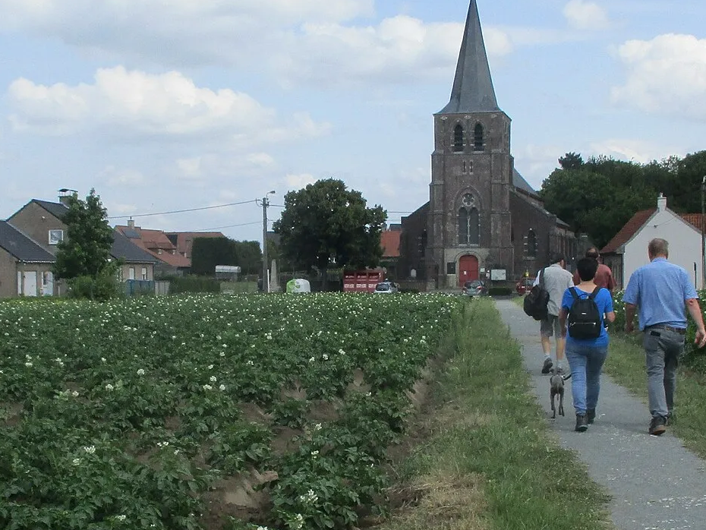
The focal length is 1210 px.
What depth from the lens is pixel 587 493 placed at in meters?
9.00

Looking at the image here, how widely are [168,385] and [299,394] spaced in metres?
3.20

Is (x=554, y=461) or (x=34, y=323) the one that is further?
(x=34, y=323)

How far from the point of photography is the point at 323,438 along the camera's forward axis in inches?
373

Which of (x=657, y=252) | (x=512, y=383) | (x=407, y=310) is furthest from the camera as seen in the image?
(x=407, y=310)

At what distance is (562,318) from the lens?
14873 millimetres

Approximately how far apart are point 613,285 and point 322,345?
5.09 meters

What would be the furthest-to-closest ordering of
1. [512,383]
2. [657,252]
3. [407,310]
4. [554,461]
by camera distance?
1. [407,310]
2. [512,383]
3. [657,252]
4. [554,461]

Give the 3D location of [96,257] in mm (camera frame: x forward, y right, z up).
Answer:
(68073, -14572, 386)

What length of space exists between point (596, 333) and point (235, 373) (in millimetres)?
4548

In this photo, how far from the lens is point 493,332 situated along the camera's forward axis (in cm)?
3195

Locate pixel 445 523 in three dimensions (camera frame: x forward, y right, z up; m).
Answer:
(8.02, 0.61, -1.73)

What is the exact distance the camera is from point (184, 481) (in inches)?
293

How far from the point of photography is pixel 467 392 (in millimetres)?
16674

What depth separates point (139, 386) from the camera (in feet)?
41.9

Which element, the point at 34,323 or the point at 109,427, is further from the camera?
the point at 34,323

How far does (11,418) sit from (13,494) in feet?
21.6

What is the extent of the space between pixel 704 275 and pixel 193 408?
59882 mm

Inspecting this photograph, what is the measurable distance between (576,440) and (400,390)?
2.98 metres

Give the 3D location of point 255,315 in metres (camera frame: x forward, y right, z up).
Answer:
(30.30, -2.46, -1.28)

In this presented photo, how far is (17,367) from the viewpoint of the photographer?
15575mm

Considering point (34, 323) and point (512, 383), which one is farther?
point (34, 323)

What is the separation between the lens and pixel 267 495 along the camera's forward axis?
9620 mm
